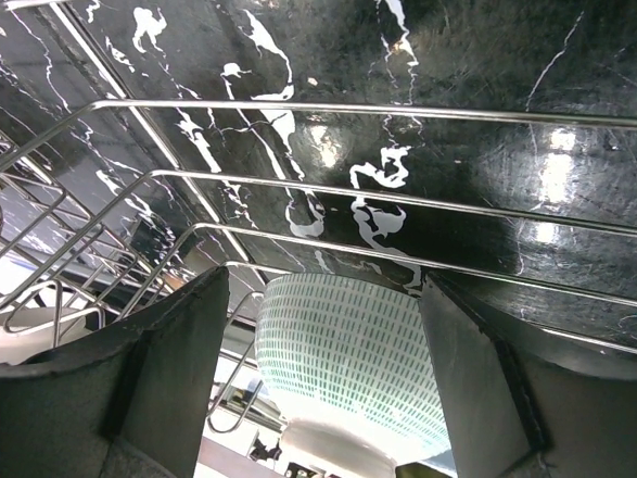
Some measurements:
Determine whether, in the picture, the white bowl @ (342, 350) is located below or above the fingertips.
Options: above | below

below

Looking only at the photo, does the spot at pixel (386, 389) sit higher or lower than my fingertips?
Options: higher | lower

lower

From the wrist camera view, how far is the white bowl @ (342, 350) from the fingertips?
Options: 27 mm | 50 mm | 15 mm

27 mm

